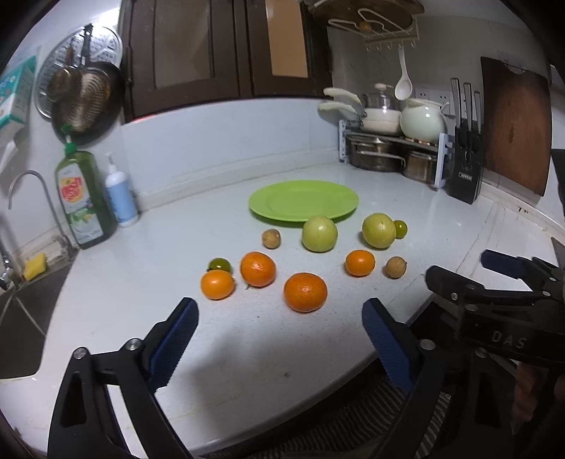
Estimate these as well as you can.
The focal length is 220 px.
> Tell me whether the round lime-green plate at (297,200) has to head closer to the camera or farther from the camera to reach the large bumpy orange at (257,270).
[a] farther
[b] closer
b
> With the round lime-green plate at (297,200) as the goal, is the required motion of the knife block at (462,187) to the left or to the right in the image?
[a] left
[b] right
a
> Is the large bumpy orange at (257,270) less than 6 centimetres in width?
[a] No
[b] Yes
b
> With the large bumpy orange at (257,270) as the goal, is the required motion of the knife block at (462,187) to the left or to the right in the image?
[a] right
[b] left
b
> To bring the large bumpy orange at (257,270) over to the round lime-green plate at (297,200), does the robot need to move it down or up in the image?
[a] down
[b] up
b
